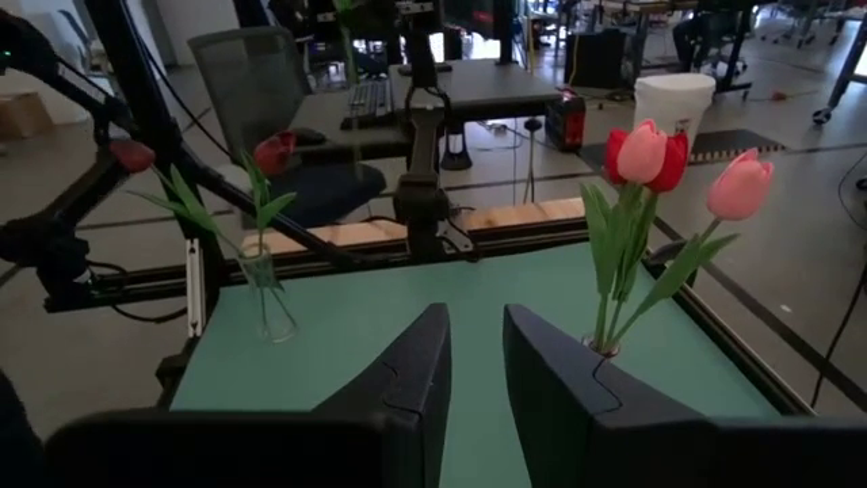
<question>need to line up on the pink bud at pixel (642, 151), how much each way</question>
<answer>Right: 14.1 cm, up: 0.7 cm.</answer>
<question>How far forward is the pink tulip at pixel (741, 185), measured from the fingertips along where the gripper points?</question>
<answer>Around 19.3 cm.</answer>
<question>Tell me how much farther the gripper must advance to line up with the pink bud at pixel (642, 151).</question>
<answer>Around 23.5 cm.</answer>
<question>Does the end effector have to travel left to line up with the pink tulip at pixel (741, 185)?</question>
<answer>No.</answer>
